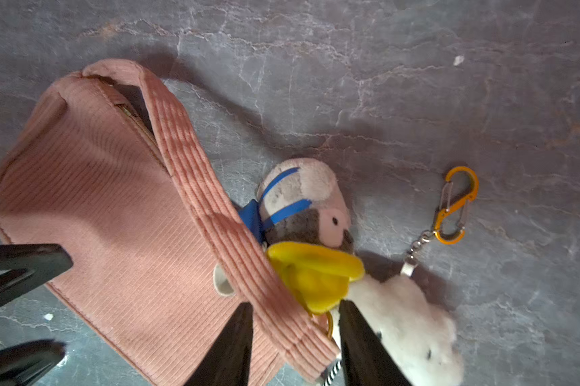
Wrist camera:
Which side of the fingers is the white cloud plush @ (411, 331) on, and how far over?
Answer:
Right by 0.076 m
Estimate the sideways and vertical offset of the duck plush @ (305, 195) from the gripper's line of sight.
Answer:
Right by 0.006 m, then up by 0.028 m
Along the approach axis, how far is the duck plush @ (305, 195) ahead of the jaws?
Answer:
Approximately 0.046 m
